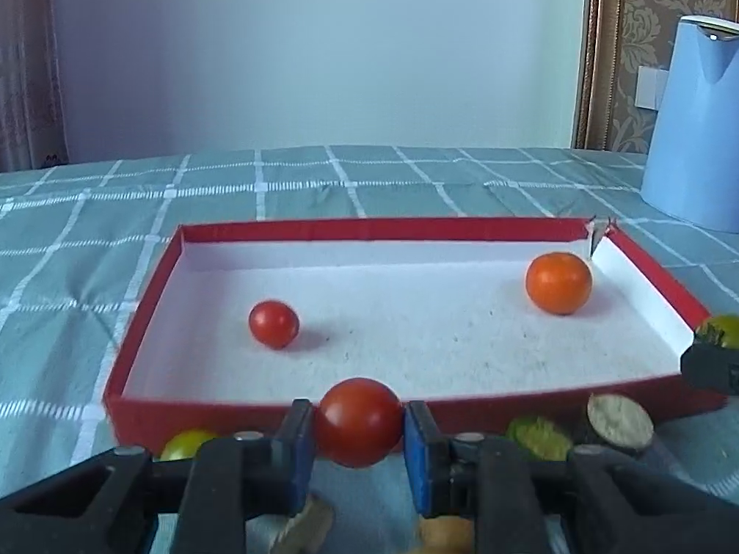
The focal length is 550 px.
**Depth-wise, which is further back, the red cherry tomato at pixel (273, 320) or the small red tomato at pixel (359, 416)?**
the red cherry tomato

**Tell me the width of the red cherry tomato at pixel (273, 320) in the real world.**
2.7 centimeters

